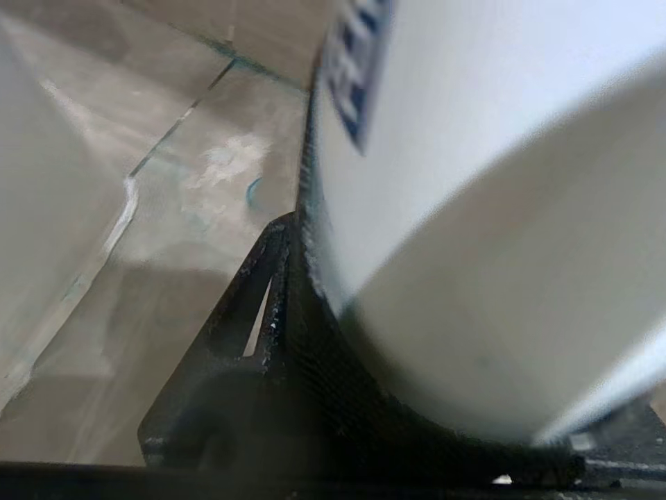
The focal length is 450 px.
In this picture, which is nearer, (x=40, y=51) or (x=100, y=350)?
(x=100, y=350)

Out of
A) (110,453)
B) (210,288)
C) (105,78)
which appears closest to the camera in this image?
(110,453)

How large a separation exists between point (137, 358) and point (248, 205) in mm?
113

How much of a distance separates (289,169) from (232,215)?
0.190 ft

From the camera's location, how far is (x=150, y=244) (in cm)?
25.3

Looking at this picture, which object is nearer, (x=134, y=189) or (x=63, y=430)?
(x=63, y=430)

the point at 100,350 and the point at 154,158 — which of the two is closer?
the point at 100,350

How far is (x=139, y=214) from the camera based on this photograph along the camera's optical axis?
0.260 metres

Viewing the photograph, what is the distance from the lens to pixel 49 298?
0.693 feet

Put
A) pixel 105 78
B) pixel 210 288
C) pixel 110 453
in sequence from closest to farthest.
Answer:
pixel 110 453 → pixel 210 288 → pixel 105 78

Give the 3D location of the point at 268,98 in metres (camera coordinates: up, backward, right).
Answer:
(0.116, -0.343, -0.050)

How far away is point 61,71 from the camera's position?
0.979 ft

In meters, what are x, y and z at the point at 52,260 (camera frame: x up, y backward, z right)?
(-0.005, -0.206, -0.128)

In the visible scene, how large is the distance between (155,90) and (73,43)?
0.223ft

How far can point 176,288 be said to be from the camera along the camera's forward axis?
24.3 centimetres

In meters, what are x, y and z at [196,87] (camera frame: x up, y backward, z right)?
(0.118, -0.326, -0.099)

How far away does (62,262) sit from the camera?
21.4 centimetres

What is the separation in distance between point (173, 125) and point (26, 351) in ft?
0.535

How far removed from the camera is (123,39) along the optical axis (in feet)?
1.090

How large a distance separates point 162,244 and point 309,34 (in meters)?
0.184

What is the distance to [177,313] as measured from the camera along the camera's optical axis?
0.772 ft

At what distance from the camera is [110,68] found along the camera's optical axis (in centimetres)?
31.3

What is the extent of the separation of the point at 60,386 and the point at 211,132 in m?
0.182
